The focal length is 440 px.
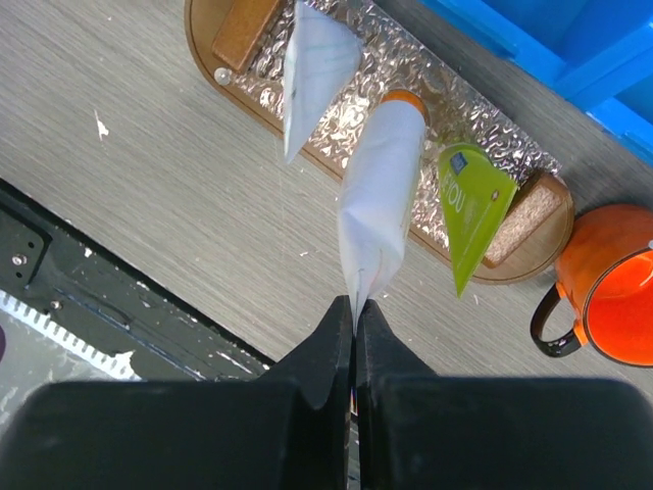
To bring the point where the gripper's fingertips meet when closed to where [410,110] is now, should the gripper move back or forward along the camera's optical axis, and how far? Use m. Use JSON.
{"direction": "forward", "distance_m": 0.048}

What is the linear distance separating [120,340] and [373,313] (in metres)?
0.405

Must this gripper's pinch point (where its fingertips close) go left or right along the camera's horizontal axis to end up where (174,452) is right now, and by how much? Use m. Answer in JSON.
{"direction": "left", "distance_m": 0.020}

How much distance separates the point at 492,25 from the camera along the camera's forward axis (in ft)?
0.776

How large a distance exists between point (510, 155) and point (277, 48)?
5.14 inches

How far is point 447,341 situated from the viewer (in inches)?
15.23

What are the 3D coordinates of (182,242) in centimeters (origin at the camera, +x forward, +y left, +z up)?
(40.0, 12.6, 0.2)

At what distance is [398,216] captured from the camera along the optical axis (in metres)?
0.154

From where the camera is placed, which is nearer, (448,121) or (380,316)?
(380,316)

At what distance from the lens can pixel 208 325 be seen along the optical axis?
0.434 m

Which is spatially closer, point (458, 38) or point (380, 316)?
point (380, 316)

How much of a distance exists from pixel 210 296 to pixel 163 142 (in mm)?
142

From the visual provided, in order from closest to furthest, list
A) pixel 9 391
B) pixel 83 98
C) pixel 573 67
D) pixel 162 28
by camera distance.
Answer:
pixel 573 67, pixel 162 28, pixel 83 98, pixel 9 391

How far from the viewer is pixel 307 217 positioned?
0.366 metres

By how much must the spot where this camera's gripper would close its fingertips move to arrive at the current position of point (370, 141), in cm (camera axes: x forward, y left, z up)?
(3.0, -0.9, 6.2)

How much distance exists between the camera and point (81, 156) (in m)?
0.385

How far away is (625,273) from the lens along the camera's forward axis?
32.3cm

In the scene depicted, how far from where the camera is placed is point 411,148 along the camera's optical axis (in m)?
0.179

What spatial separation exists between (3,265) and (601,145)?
525 millimetres

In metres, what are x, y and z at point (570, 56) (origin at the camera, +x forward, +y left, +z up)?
(0.237, -0.137, 0.106)

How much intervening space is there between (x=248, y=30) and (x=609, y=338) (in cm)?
29.5

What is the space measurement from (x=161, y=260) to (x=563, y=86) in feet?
1.138

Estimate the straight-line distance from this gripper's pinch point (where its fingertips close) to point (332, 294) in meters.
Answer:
0.243

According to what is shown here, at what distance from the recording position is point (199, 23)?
29.6 centimetres

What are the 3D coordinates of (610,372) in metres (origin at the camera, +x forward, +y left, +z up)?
(0.367, -0.251, -0.112)

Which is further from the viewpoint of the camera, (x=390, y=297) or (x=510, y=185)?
(x=390, y=297)

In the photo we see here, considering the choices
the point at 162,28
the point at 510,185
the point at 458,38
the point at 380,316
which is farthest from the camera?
the point at 162,28
